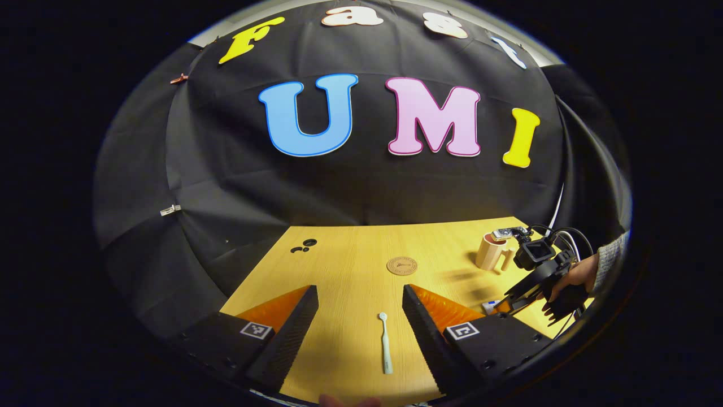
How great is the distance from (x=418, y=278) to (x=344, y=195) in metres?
0.410

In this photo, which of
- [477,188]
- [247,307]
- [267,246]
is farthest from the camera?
[267,246]

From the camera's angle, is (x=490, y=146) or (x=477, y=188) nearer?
(x=490, y=146)

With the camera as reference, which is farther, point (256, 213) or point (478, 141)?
point (256, 213)

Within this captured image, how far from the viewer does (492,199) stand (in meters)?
0.644

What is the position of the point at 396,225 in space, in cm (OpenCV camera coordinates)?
(15.3, 8.9, 75.4)

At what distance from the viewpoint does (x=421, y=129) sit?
0.517m

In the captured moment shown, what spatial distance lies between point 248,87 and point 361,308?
857 mm

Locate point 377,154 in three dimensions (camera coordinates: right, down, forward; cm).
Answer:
(5.5, -19.6, 56.5)

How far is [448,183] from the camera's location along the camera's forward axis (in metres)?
0.620

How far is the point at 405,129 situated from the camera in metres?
0.517

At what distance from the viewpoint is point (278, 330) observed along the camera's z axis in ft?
0.246

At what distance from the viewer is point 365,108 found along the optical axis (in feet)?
1.601

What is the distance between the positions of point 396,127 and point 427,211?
0.390 meters

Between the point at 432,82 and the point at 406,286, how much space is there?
65.9 centimetres

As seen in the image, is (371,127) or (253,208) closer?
(371,127)

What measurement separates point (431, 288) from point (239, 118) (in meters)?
0.857

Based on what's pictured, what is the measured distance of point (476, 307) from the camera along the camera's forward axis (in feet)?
0.975

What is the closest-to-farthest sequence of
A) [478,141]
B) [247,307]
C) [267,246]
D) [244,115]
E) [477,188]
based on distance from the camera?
[247,307]
[244,115]
[478,141]
[477,188]
[267,246]

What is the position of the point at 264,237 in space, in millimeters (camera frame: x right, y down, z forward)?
(-417, 152, 697)

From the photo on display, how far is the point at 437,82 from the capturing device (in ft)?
1.423

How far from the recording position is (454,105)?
18.41 inches

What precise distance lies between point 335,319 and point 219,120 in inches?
32.18
